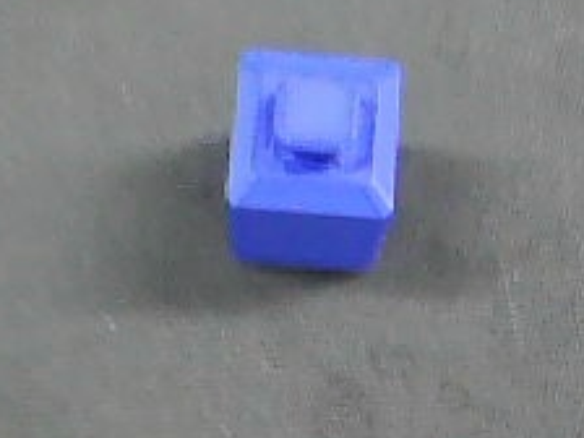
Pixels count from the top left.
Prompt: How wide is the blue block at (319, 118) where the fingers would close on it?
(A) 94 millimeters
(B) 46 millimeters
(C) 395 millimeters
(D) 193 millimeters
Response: (B) 46 millimeters

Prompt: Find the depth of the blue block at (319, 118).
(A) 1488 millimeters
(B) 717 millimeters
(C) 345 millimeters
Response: (C) 345 millimeters

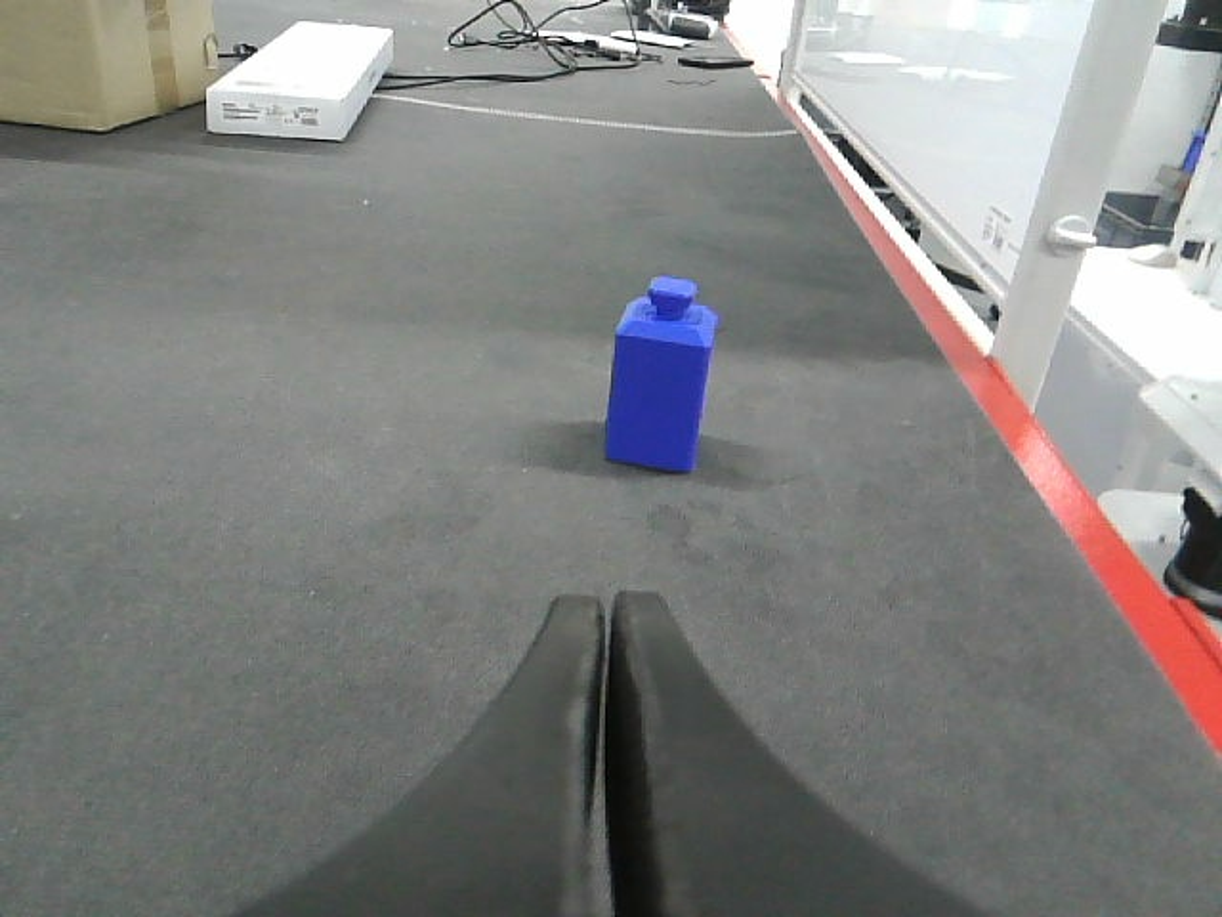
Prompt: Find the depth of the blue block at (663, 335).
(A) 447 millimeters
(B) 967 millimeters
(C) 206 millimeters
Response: (A) 447 millimeters

